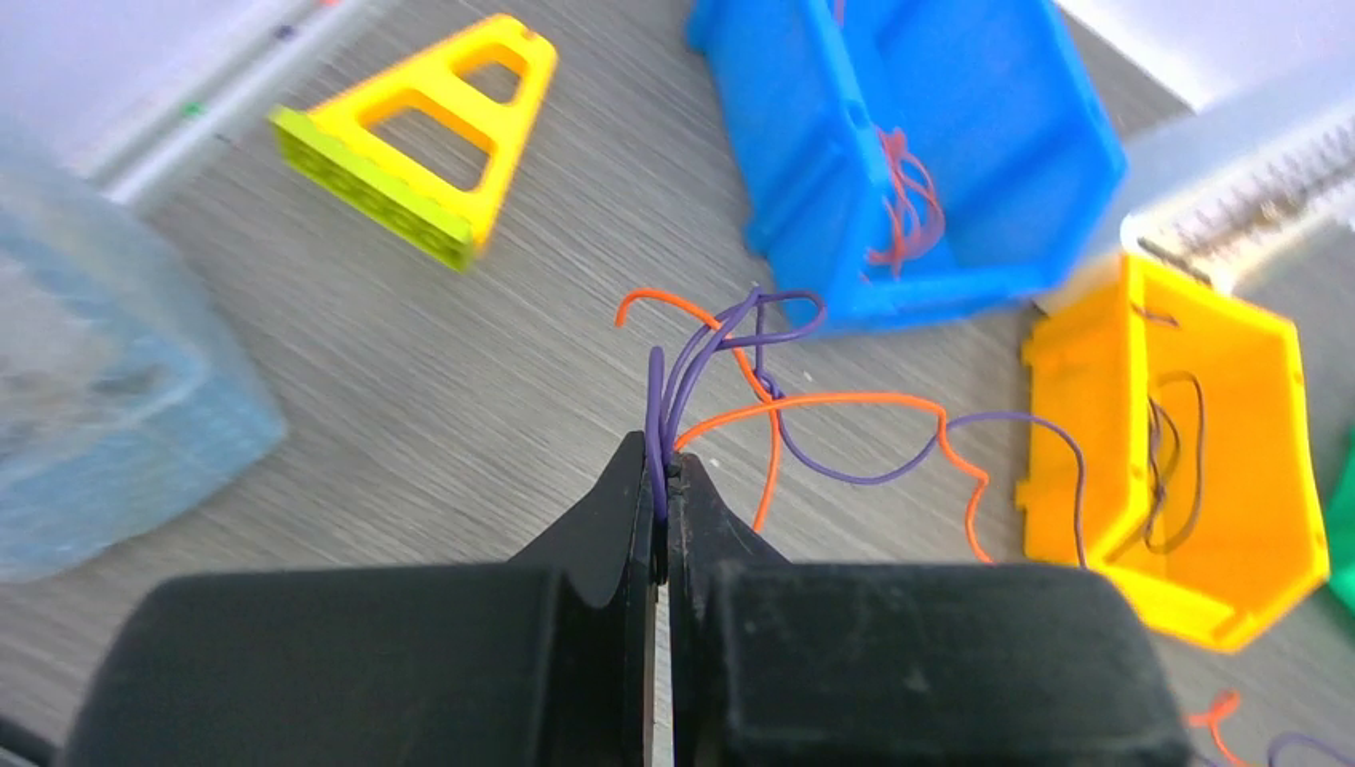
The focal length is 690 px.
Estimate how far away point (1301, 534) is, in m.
0.33
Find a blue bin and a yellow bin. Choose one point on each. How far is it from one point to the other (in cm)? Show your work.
Blue bin: pixel (953, 71), depth ≈ 40.1 cm
Yellow bin: pixel (1258, 491), depth ≈ 35.9 cm
Gap in the image plane ≈ 27.9 cm
Depth gap = 40.1 − 35.9 = 4.2 cm
Total distance = √(gap in the image plane² + depth gap²) = √(27.9² + 4.2²) = 28.2 cm
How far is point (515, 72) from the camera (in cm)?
36.7
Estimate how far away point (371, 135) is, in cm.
31.8
